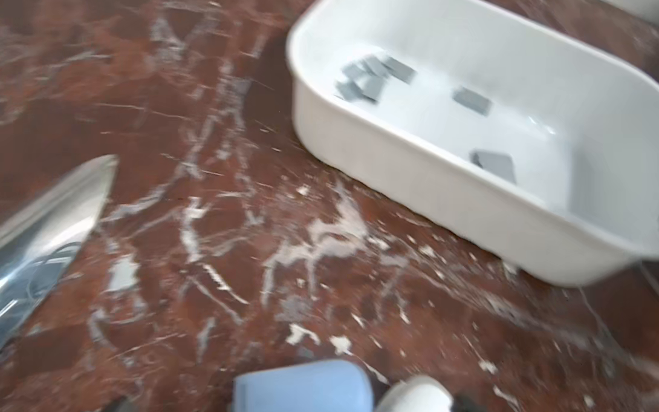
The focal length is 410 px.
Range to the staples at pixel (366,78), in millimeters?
The camera is 333 mm from the staples at pixel (366,78).
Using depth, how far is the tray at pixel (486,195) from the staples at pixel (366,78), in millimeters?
It comes to 149 mm.
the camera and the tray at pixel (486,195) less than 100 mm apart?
no
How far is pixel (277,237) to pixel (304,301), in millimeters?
Around 40 mm, point to point.
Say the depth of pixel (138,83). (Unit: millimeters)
Roughly 291 mm.
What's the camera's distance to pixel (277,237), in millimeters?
It's about 249 mm away.
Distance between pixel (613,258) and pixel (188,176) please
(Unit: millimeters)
It's about 245 mm.
